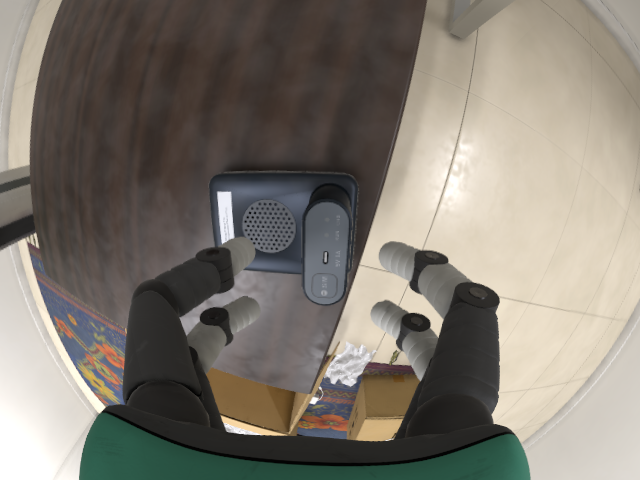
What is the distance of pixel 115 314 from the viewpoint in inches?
12.26

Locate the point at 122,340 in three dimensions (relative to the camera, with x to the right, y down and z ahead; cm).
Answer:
(-112.4, 57.2, 102.3)

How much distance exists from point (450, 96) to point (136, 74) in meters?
0.716

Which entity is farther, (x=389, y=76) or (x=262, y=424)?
(x=262, y=424)

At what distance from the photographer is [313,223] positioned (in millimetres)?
150

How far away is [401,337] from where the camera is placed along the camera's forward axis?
117 mm

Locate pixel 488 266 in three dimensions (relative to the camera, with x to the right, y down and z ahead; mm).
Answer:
(579, 91, 718)

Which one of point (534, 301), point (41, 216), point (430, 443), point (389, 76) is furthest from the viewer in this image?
point (534, 301)

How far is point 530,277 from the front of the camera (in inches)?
28.34

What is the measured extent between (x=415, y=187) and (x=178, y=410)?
71.0 cm

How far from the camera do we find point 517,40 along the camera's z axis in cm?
43.8

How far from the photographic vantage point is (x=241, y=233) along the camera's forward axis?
0.713ft

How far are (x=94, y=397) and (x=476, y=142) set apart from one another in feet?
12.581

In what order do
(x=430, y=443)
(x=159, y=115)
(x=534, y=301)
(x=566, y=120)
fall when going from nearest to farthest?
(x=430, y=443) → (x=159, y=115) → (x=566, y=120) → (x=534, y=301)

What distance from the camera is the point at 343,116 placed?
0.646 ft

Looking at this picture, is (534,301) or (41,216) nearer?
(41,216)

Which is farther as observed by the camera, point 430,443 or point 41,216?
point 41,216

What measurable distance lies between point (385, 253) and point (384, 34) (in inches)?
7.82

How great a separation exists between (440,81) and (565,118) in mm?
546

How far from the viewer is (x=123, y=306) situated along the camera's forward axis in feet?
0.987

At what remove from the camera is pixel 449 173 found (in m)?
0.631

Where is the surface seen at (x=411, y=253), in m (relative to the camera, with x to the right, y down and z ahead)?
(0.043, 0.006, 0.110)

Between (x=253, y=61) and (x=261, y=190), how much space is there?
0.408 ft
